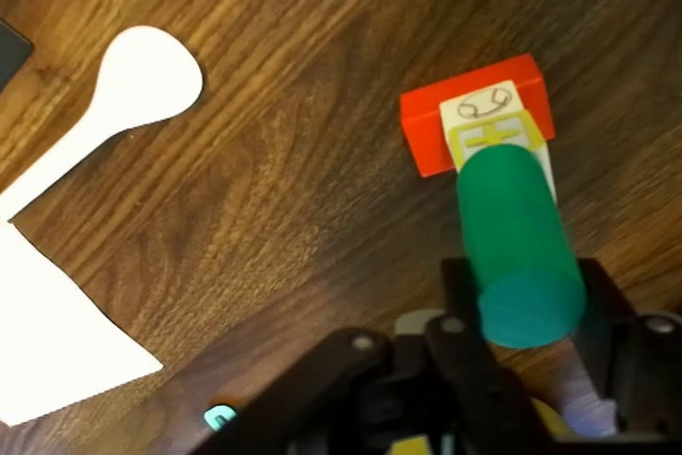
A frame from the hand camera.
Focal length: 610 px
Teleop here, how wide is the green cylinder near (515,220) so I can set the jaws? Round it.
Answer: roughly 3 cm
